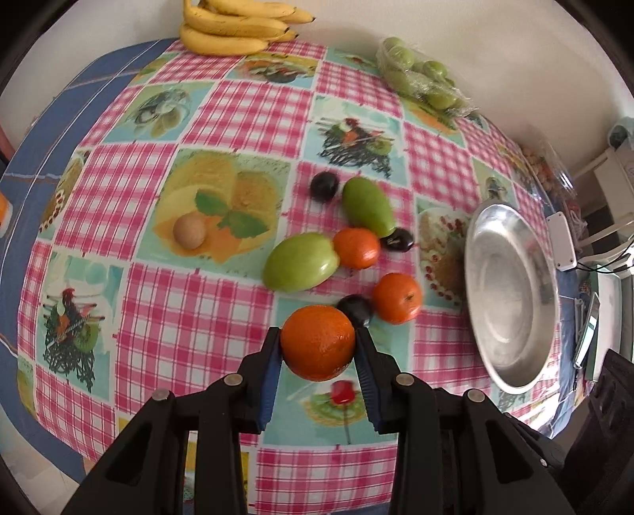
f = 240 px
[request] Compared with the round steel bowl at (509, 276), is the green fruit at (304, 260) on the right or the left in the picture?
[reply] left
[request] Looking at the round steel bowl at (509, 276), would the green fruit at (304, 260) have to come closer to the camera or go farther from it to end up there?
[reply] farther
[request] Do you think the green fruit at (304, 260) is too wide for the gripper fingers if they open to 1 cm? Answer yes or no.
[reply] Yes.
